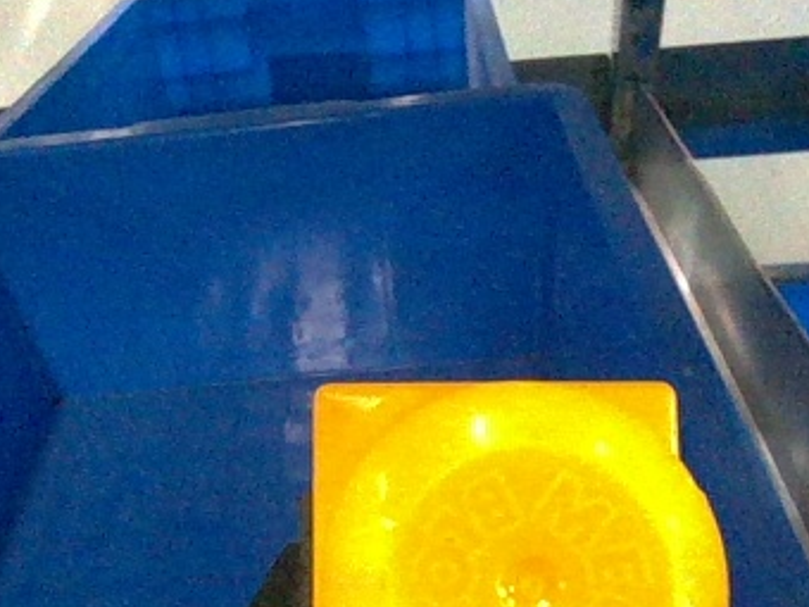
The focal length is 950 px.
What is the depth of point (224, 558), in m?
0.491
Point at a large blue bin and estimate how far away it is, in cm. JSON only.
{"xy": [353, 36], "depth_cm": 91.3}
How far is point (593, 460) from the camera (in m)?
0.069
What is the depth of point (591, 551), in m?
0.066
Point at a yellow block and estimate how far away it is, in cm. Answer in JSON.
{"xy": [522, 562], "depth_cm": 6.6}
